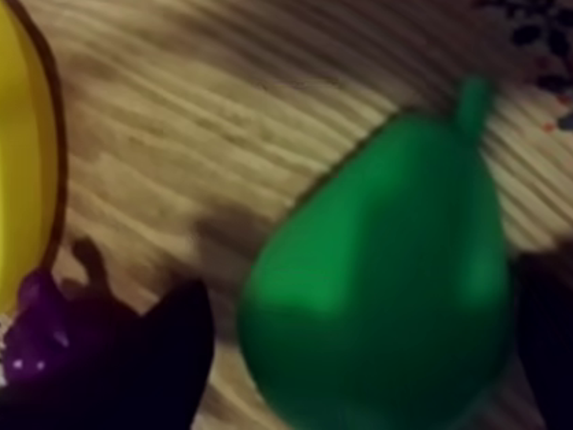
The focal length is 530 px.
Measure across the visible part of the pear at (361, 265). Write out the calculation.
Actual size ~ 6.3 cm
Endpoints: (248, 279), (508, 248)
Apparent size = sqrt((508 - 248)**2 + (279 - 248)**2) = 262 px
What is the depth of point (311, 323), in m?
0.114
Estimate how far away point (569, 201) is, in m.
0.144
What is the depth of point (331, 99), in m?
0.152
